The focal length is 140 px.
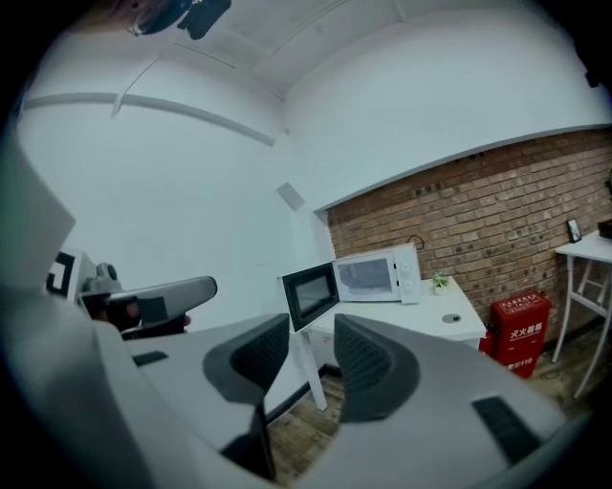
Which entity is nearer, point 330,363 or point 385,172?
point 385,172

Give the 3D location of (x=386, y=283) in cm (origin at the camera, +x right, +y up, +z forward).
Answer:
(37.3, -18.7, 63.5)

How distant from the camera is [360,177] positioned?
84.3 centimetres

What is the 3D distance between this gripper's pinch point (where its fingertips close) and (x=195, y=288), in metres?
0.112

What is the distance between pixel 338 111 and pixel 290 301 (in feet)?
4.342

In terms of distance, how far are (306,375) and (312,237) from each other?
0.937 metres

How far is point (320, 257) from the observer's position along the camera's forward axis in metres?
1.082

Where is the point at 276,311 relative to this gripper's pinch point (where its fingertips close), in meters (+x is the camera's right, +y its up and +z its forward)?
(-0.201, -0.377, 0.750)

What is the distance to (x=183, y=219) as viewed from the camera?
59.4 centimetres

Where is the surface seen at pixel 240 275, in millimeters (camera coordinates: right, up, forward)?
(-387, -175, 755)

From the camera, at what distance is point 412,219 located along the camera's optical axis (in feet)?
2.608

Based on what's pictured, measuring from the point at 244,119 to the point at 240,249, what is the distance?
3.599ft

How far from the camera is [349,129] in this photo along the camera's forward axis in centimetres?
83.3

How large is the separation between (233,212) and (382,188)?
99.1cm

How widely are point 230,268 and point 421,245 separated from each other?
113.6cm

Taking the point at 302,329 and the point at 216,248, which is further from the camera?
the point at 216,248

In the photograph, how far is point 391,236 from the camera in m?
0.893

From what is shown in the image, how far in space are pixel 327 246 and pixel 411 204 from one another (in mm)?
683

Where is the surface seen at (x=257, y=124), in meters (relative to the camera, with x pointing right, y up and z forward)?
(-0.458, 1.062, 1.017)

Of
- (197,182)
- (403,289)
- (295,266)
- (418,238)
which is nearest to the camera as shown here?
(403,289)

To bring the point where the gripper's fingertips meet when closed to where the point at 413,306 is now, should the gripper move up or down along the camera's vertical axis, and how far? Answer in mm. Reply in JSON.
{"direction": "down", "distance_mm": 206}

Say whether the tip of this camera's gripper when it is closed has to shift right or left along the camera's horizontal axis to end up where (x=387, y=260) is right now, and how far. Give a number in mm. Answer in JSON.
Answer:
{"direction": "right", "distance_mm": 357}

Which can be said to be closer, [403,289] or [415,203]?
[403,289]

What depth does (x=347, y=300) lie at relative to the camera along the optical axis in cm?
75.2

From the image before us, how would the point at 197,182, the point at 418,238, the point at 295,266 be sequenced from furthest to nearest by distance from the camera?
the point at 295,266 → the point at 418,238 → the point at 197,182

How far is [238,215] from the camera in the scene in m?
0.827

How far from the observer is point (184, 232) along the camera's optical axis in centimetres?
58.7
